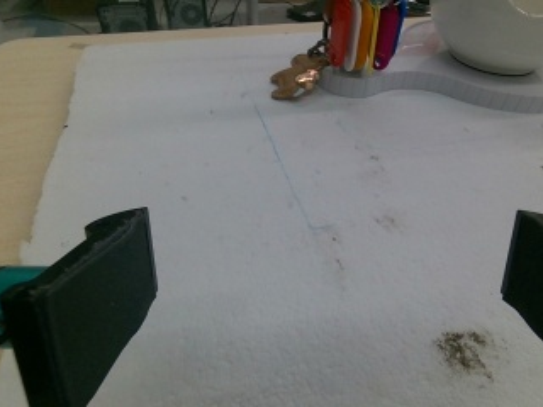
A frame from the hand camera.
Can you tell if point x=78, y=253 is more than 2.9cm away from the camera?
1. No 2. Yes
2.
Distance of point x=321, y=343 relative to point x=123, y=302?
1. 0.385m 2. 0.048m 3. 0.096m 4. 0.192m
3.
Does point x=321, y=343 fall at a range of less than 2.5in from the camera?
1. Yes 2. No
2.
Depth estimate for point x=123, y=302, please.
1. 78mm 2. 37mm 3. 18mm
1.
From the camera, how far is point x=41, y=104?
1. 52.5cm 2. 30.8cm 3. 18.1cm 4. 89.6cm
2.
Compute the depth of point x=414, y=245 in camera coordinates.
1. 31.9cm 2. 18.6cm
2.
